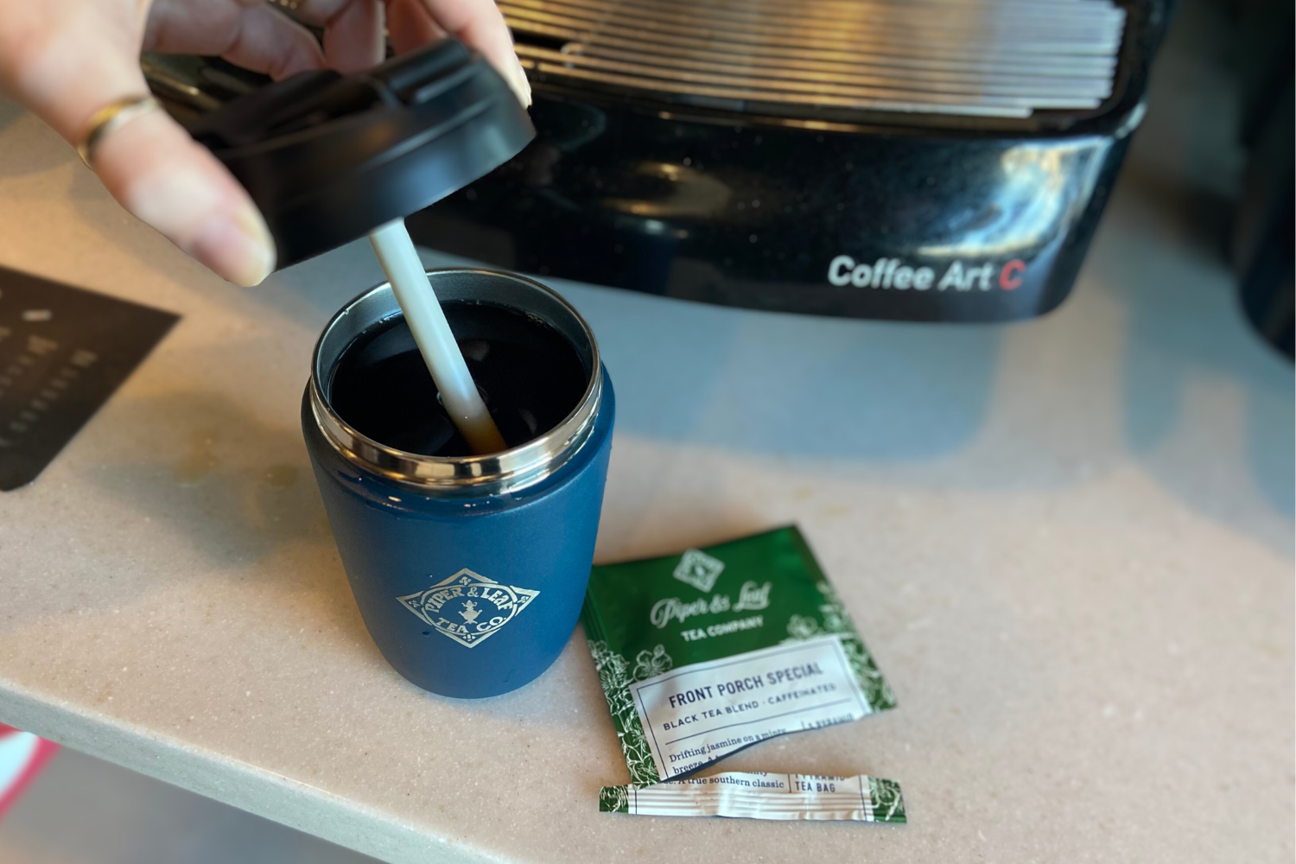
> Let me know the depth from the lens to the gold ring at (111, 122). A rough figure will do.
Somewhere near 284 millimeters.
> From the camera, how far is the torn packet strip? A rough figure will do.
It's 398 millimeters away.
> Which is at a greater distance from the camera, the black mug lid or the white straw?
The white straw is further away.
